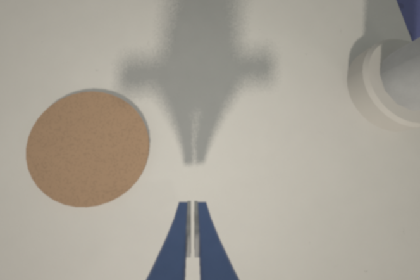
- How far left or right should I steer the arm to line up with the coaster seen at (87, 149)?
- 0.083 metres to the left
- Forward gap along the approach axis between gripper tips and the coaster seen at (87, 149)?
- 0.040 metres
